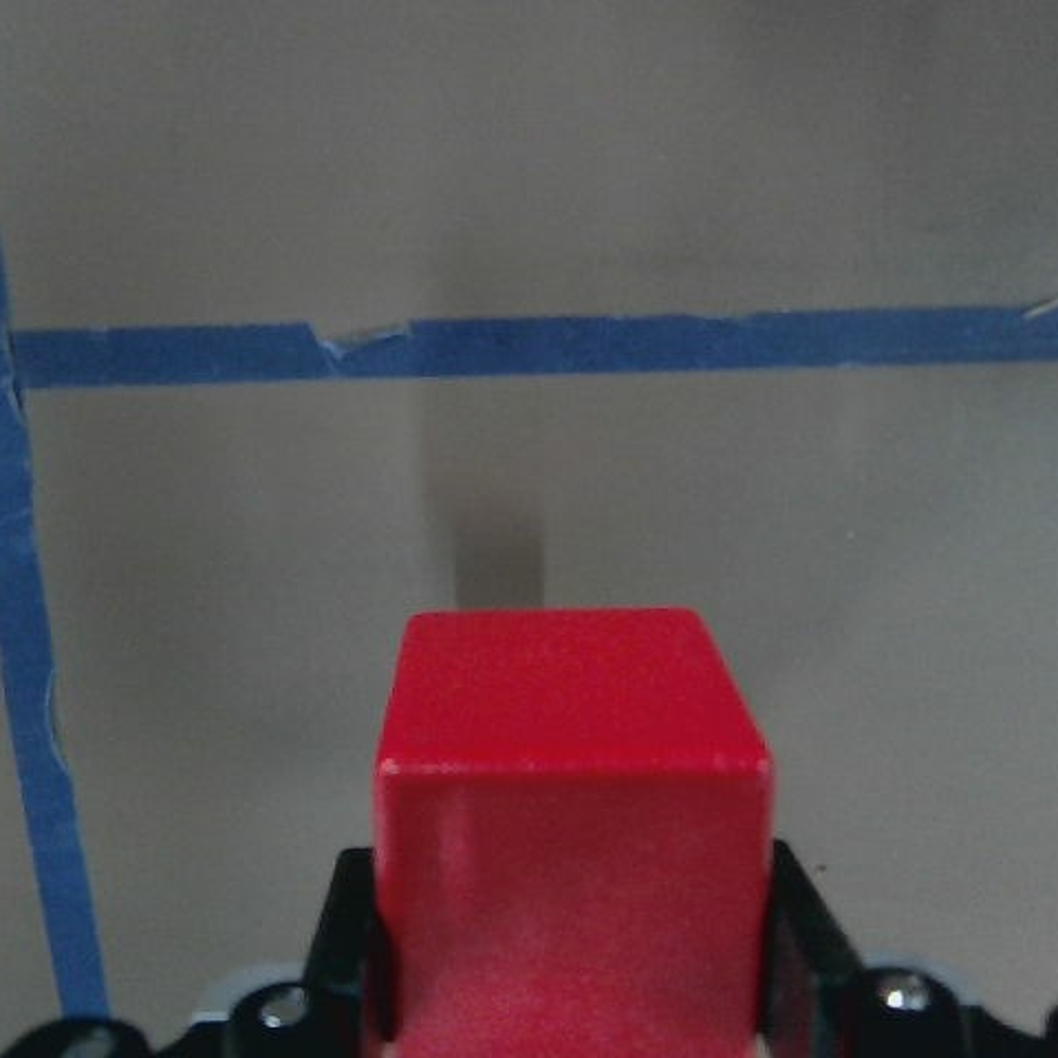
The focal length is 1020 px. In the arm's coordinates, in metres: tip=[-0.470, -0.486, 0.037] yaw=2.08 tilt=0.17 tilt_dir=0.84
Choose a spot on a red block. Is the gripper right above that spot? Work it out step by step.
Red block: pixel (574, 765)
Where the gripper would land: (559, 899)
Gap right in the picture ≈ -0.001 m
Gap up in the picture ≈ 0.037 m
Picture right, in the arm's axes = (cos(yaw), sin(yaw)) = (cos(2.08), sin(2.08)) = (-0.487, 0.873)
Picture up, in the arm's axes = (-sin(yaw), cos(yaw)) = (-0.873, -0.487)
Move = gap right × picture right + gap up × picture up = -0.001 × (-0.487, 0.873) + 0.037 × (-0.873, -0.487) = (-0.032, -0.019) m
New position = tip + move = (-0.470, -0.486) + (-0.032, -0.019) = (-0.502, -0.505) m
Length of the move = √((-0.032)² + (-0.019)²) = 0.037 m
Lined up (within 0.02 m)? 0.037 ≥ 0.02, so no
